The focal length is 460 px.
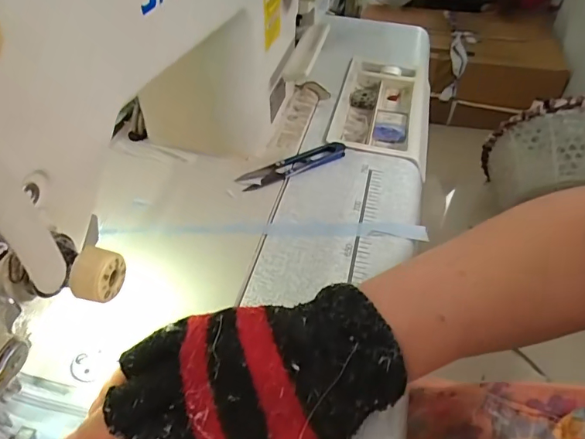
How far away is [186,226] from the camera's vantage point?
0.357m

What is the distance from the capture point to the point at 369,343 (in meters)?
0.231

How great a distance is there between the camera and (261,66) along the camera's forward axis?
0.384 meters

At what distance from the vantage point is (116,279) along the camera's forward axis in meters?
0.171

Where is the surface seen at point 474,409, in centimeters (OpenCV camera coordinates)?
(16.5, 17.2, 41.2)

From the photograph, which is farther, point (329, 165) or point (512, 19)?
point (512, 19)

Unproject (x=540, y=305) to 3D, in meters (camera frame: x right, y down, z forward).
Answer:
(0.149, 0.052, 0.273)

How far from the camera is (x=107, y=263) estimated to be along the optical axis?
0.538ft

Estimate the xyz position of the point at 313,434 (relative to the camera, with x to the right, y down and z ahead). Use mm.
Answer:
(9, 98, 207)

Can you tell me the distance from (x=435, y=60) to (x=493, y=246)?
152.5cm

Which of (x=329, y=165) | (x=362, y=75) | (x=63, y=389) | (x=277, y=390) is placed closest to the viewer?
(x=277, y=390)

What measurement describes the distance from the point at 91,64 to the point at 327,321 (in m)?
0.312

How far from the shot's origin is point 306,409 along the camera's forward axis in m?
0.209

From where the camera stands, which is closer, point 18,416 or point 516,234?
point 18,416

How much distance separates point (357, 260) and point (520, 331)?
116 mm

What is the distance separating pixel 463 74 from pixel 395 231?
1445mm

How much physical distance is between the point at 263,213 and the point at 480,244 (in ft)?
0.535

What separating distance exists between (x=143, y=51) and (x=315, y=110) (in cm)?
18.2

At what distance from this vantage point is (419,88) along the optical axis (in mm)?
525

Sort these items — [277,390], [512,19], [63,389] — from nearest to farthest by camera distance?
[277,390]
[63,389]
[512,19]

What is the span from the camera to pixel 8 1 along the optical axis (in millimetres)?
363

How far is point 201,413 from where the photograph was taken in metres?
0.203

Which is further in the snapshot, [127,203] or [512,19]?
[512,19]
